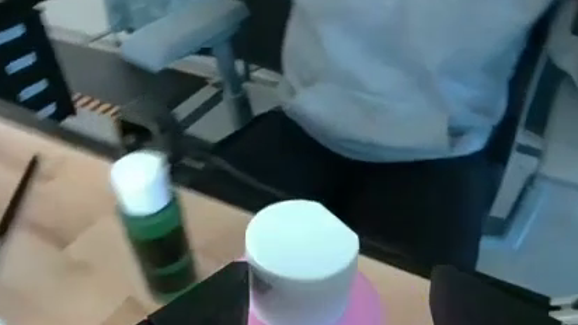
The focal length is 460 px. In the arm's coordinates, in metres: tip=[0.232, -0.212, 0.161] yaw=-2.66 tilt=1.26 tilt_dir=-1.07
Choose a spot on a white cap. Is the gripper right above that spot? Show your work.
White cap: pixel (302, 250)
Spot straight below the gripper: (346, 292)
Gap right in the picture ≈ -0.011 m
Gap up in the picture ≈ 0.008 m
Picture right, in the arm's axes = (cos(yaw), sin(yaw)) = (cos(-2.66), sin(-2.66)) = (-0.886, -0.463)
Picture up, in the arm's axes = (-sin(yaw), cos(yaw)) = (0.463, -0.886)
Move = gap right * picture right + gap up * picture up = -0.011 * (-0.886, -0.463) + 0.008 * (0.463, -0.886) = (0.013, -0.002) m
Goal = tip + move = (0.232, -0.212) + (0.013, -0.002) = (0.245, -0.214) m
Length of the move = sqrt(0.013^2 + (-0.002)^2) = 0.013 m
Lined up (within 0.02 m)? 0.013 < 0.02, so yes
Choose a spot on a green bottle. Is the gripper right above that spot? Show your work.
Green bottle: pixel (156, 224)
Spot straight below the gripper: (346, 292)
Gap right in the picture ≈ -0.095 m
Gap up in the picture ≈ 0.113 m
Picture right, in the arm's axes = (cos(yaw), sin(yaw)) = (cos(-2.66), sin(-2.66)) = (-0.886, -0.463)
Picture up, in the arm's axes = (-sin(yaw), cos(yaw)) = (0.463, -0.886)
Move = gap right * picture right + gap up * picture up = -0.095 * (-0.886, -0.463) + 0.113 * (0.463, -0.886) = (0.136, -0.056) m
Goal = tip + move = (0.232, -0.212) + (0.136, -0.056) = (0.368, -0.268) m
Length of the move = sqrt(0.136^2 + (-0.056)^2) = 0.147 m
Lined up (within 0.02 m)? 0.147 >= 0.02, so no
